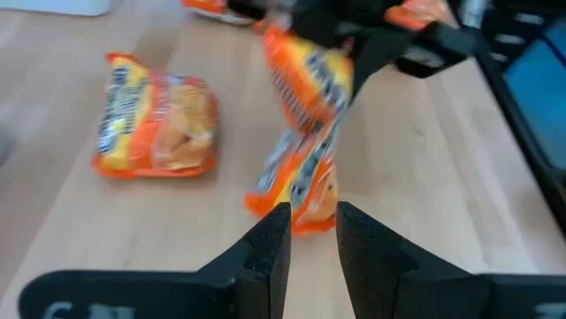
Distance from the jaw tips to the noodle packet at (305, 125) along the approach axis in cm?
8.3 cm.
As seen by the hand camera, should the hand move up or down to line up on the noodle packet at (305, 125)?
Up.
